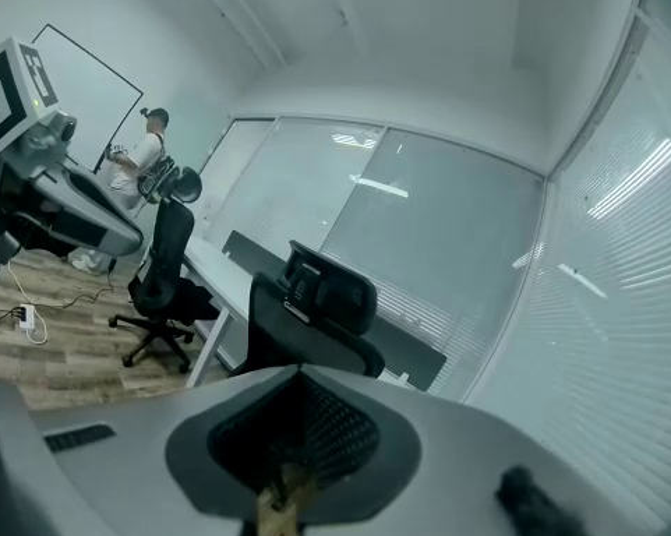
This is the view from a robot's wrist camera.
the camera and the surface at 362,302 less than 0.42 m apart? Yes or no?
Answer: No.
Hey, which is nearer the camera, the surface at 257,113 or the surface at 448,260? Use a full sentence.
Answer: The surface at 257,113 and the surface at 448,260 differ in depth, and the closer of them is the surface at 448,260.
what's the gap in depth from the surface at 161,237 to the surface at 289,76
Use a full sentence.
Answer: Taking the surface at 161,237 as the reference, the surface at 289,76 is farther away by 1.28 m.
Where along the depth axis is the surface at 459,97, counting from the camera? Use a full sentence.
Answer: The camera sees the surface at 459,97 at a depth of 1.45 m.
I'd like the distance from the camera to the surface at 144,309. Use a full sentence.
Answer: The surface at 144,309 lies at roughly 0.93 m from the camera.
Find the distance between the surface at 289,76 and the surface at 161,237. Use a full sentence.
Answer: The surface at 161,237 lies at a distance from the surface at 289,76 of about 2.84 m.
